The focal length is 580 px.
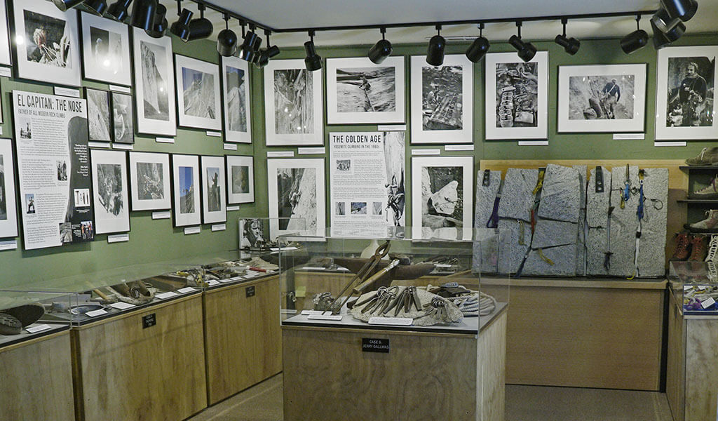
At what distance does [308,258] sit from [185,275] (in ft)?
4.94

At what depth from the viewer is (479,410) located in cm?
307

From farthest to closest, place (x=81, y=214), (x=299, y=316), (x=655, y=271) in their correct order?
(x=655, y=271), (x=81, y=214), (x=299, y=316)

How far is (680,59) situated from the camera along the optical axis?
205 inches

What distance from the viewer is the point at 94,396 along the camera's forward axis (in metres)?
3.51

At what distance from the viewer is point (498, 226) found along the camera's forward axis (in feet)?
17.0

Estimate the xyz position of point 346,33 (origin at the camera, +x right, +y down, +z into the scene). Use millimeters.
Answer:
(-118, -1606, 5266)

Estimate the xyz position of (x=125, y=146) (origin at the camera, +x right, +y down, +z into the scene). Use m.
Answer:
(-1.77, -0.49, 4.39)

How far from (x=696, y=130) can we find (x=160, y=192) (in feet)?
15.5

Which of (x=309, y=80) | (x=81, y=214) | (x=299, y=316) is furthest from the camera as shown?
(x=309, y=80)

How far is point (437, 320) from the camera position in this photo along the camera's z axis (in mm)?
3066

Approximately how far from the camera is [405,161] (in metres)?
5.79

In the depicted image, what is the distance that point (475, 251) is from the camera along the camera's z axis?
9.88 ft

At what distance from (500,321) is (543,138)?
260cm

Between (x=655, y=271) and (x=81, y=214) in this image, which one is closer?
(x=81, y=214)

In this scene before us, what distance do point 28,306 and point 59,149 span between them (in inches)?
48.9

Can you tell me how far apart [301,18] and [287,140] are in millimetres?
1542

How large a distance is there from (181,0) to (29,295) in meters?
2.20

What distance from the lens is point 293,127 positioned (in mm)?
5941

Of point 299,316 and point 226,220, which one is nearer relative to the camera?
point 299,316

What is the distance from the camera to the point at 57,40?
3787 mm

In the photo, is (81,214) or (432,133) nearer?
(81,214)

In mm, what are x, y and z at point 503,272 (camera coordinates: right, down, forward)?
(877, 378, 3531)
